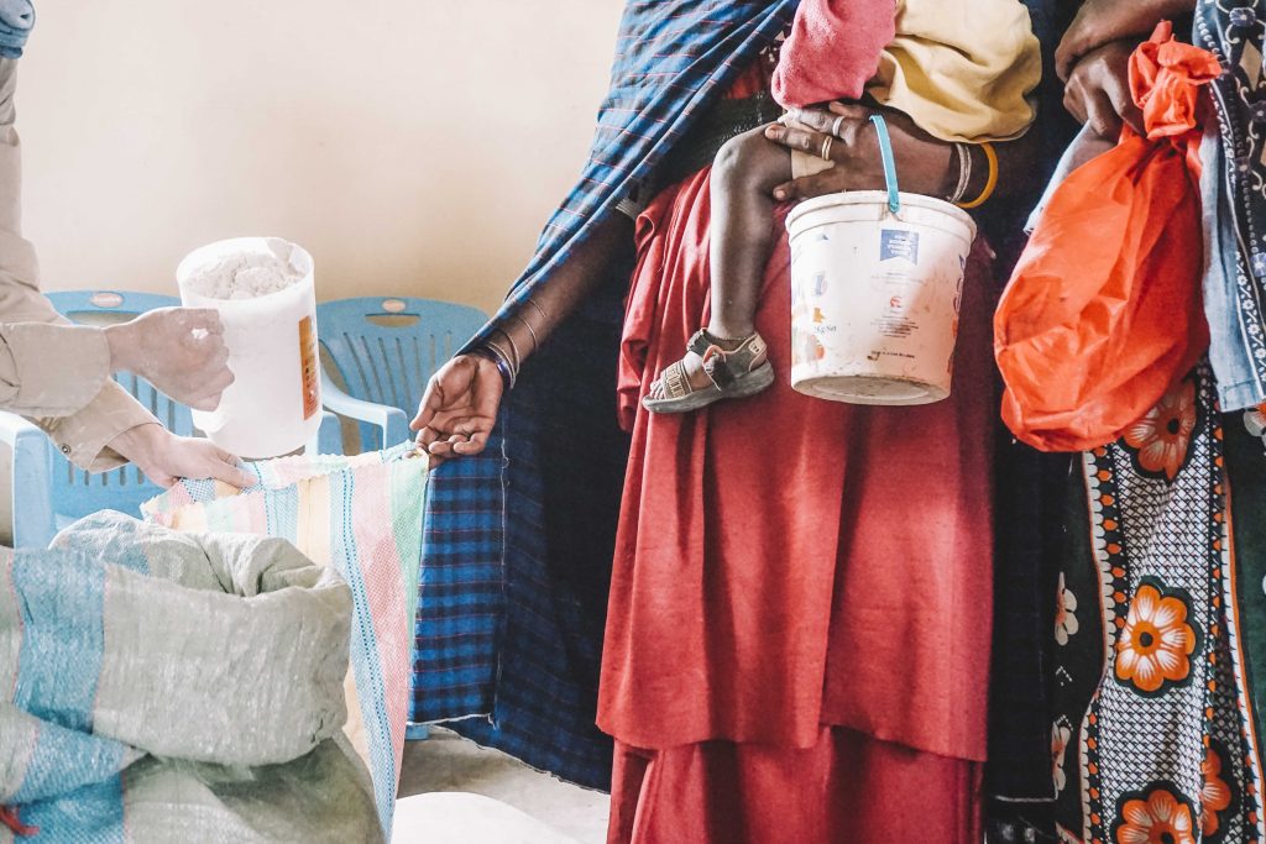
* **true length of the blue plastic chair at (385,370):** 2.6 feet
